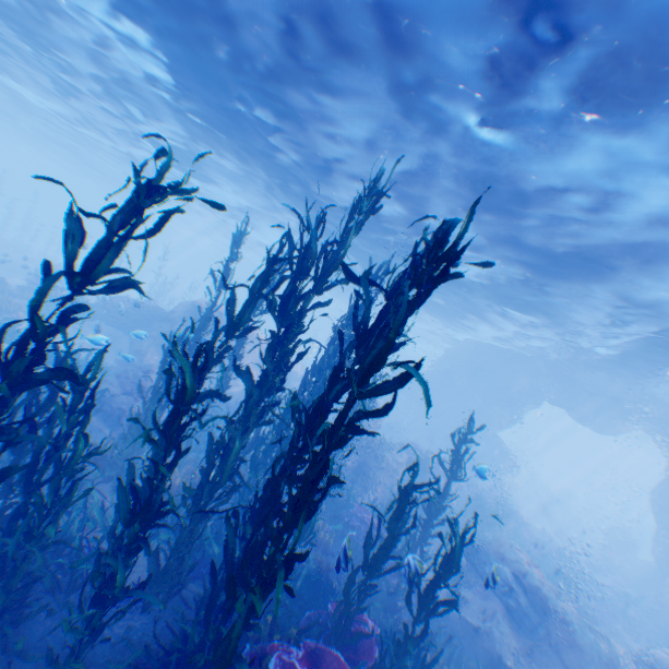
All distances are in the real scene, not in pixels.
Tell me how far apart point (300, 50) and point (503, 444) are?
3140 centimetres

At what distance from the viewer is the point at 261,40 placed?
9.51 m

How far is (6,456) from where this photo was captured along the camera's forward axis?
26.3ft

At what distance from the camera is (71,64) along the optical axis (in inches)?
651

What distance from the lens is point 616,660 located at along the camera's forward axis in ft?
32.7

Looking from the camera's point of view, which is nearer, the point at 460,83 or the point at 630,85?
the point at 630,85

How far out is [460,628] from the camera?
11230mm

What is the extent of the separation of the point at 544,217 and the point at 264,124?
1058 cm

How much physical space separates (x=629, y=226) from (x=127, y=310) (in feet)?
75.6

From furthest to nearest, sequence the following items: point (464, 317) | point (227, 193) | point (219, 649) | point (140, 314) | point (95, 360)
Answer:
point (464, 317) > point (227, 193) > point (140, 314) > point (95, 360) > point (219, 649)

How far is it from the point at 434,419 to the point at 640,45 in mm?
30787

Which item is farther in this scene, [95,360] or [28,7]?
[28,7]

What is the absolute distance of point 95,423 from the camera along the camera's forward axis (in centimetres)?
1232

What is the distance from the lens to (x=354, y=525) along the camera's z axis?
39.7 ft

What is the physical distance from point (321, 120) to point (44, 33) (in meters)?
13.4

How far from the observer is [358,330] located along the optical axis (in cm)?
451

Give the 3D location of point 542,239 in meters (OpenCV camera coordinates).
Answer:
(7.26, -3.29, 12.31)

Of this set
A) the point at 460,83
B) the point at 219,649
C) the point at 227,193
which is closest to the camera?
the point at 219,649

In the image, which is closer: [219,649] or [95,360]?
[219,649]

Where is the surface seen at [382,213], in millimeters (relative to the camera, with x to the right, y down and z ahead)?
(2219, -5586, 16304)

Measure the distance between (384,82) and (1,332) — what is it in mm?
9490

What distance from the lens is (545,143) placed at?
845 cm

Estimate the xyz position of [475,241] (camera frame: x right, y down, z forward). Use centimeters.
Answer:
(589, -386, 1477)
